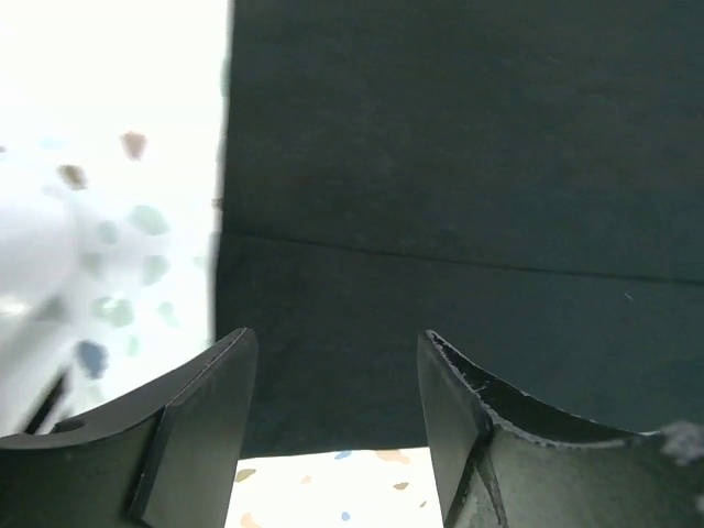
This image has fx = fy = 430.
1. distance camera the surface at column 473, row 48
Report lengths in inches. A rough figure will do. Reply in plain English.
The depth of the surface at column 473, row 48 is 9 in.
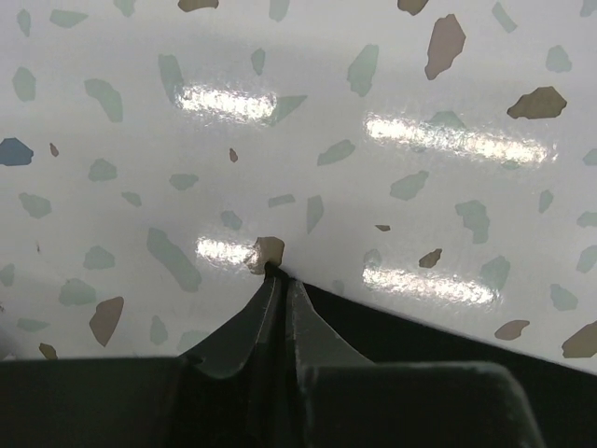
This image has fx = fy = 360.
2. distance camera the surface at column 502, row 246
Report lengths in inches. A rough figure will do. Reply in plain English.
The depth of the surface at column 502, row 246 is 6 in.
